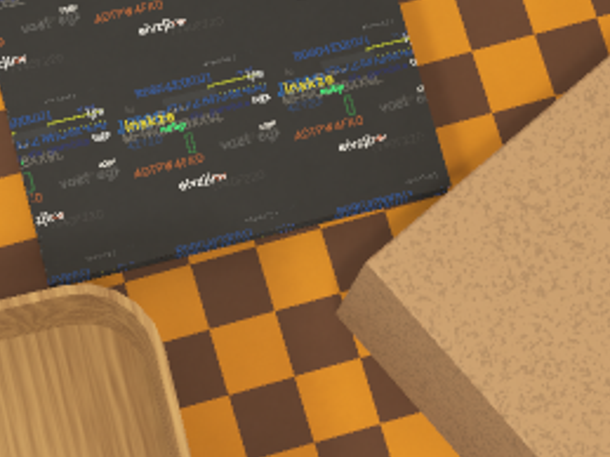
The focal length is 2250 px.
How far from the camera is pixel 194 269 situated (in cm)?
75.4

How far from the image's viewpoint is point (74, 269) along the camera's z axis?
2.427 ft

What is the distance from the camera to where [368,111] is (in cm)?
76.0

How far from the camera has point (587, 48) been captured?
78.2 cm

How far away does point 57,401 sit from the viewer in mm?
737

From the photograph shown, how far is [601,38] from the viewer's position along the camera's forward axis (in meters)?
0.783

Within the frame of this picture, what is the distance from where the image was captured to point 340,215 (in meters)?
0.761
